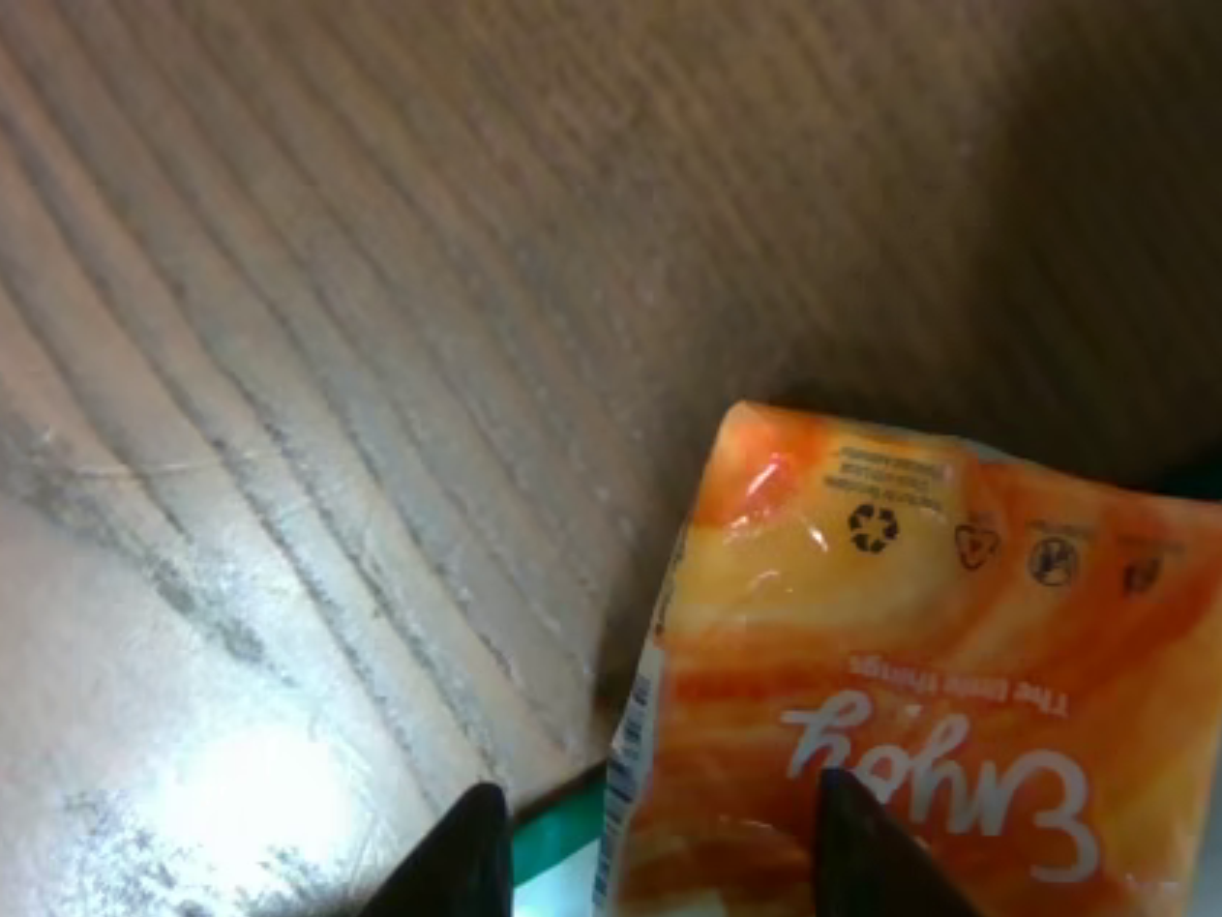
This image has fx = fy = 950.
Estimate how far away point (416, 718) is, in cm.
11.9
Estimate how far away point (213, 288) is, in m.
0.11
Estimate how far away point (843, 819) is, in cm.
8.3
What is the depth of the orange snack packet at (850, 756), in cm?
8.4
